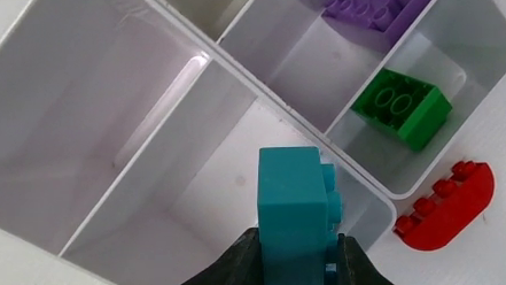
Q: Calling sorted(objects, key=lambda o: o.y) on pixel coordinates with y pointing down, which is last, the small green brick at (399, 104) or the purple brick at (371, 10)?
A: the small green brick
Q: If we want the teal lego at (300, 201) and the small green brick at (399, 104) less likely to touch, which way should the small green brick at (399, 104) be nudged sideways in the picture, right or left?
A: right
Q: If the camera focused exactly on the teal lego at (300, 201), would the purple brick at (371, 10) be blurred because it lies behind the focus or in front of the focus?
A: behind the focus
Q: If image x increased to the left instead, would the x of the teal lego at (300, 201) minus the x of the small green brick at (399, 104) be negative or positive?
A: positive
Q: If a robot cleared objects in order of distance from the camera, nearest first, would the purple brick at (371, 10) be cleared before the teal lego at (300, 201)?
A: no
